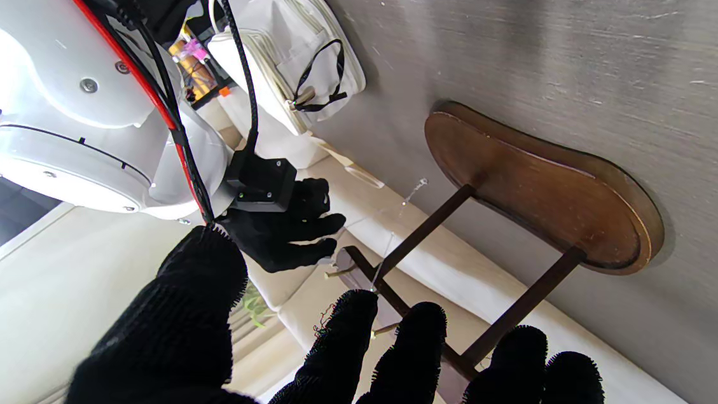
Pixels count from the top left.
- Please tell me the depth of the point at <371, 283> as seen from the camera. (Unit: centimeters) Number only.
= 34.5
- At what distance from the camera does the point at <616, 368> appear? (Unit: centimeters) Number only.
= 38.0
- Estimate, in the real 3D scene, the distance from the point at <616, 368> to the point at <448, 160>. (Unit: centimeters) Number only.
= 30.8
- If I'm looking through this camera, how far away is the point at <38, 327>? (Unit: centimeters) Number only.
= 67.9
